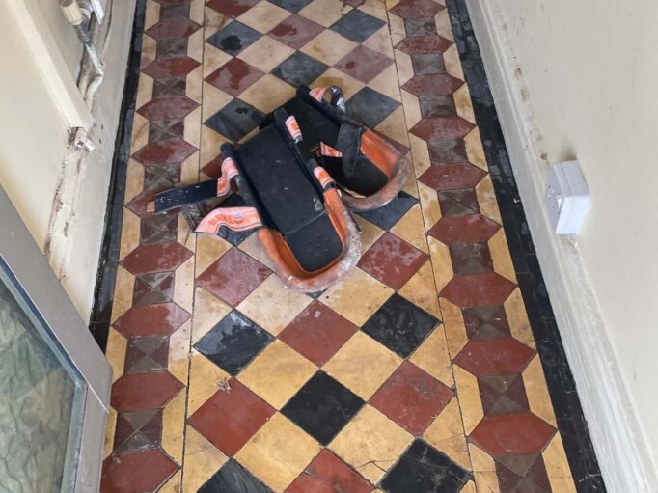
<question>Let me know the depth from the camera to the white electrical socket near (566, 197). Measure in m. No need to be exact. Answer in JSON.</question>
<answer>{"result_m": 1.5}</answer>
